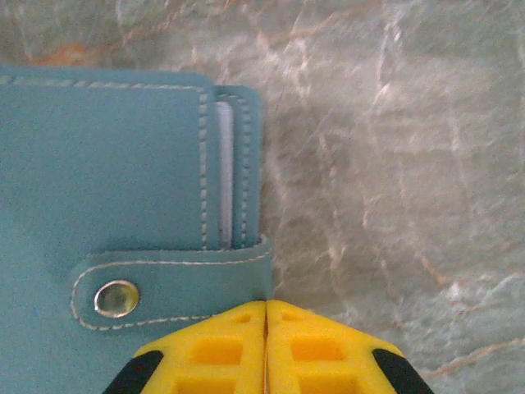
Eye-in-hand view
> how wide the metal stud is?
About 1 centimetre, judging by the image.
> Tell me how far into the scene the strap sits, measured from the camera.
I'd estimate 8 centimetres.
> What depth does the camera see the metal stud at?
It's roughly 8 centimetres from the lens.
